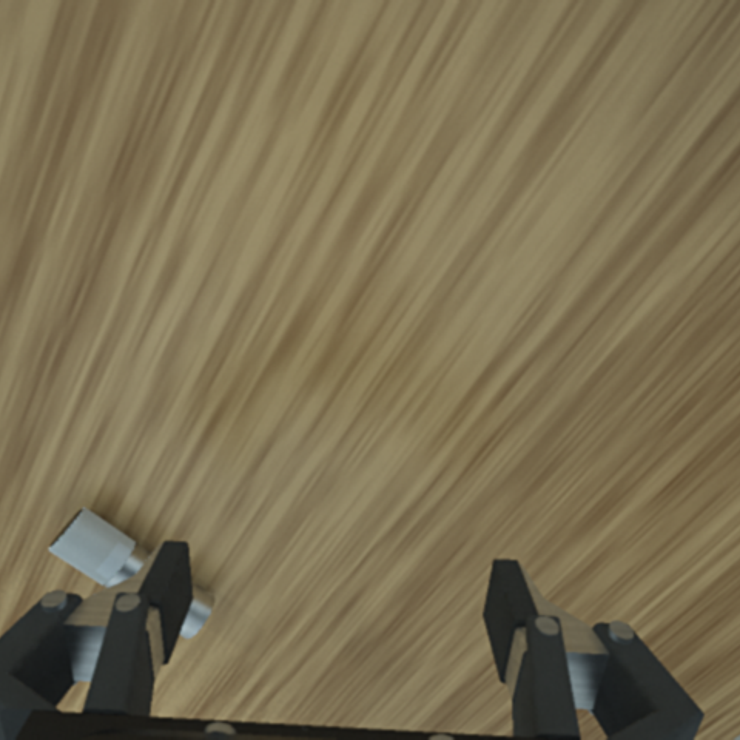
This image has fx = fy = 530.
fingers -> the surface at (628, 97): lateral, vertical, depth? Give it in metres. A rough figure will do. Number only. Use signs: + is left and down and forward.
[-0.06, -0.11, +0.03]
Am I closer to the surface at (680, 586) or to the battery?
battery
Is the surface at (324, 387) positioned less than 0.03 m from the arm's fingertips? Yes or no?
No.
